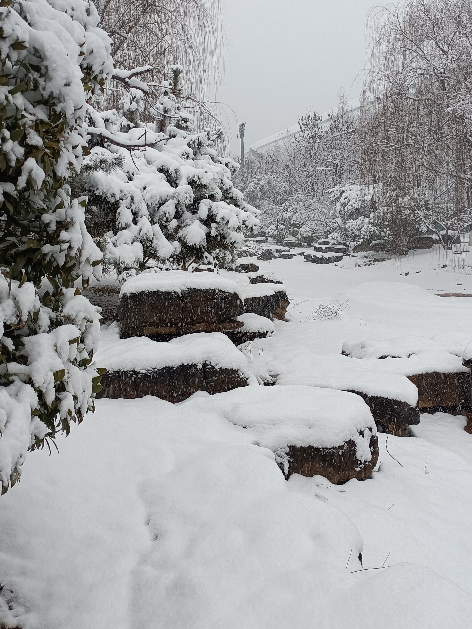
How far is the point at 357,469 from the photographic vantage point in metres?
2.51

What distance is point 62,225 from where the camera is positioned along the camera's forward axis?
1421 millimetres

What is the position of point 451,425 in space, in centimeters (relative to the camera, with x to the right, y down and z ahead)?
(205, 105, 413)

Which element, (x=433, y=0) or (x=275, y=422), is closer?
(x=275, y=422)

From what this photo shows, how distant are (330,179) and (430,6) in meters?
16.4

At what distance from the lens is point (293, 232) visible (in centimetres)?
2192

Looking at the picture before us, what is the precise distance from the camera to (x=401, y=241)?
1328 cm

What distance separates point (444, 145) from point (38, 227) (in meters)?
10.2

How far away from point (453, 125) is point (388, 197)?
10.7 feet

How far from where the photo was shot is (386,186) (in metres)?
9.77

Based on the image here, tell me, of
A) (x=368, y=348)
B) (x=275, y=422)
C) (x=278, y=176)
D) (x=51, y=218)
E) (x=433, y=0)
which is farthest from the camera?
(x=278, y=176)

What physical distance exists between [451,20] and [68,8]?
10.3 m

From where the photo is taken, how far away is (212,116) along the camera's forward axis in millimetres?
5804

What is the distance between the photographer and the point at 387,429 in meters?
3.67

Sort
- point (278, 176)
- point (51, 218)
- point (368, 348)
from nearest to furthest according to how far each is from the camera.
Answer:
1. point (51, 218)
2. point (368, 348)
3. point (278, 176)

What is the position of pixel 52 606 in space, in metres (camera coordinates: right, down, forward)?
(-0.60, 0.95, 1.49)

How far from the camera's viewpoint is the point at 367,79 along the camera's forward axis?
9188 mm

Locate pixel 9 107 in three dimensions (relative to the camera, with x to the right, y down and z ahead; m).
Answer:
(-0.66, -0.60, 1.28)

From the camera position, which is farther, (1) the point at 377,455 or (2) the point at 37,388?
(1) the point at 377,455

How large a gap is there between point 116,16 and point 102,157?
2.22m

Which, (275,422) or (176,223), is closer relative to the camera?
(275,422)

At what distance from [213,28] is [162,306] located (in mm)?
4250

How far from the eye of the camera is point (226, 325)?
478 centimetres
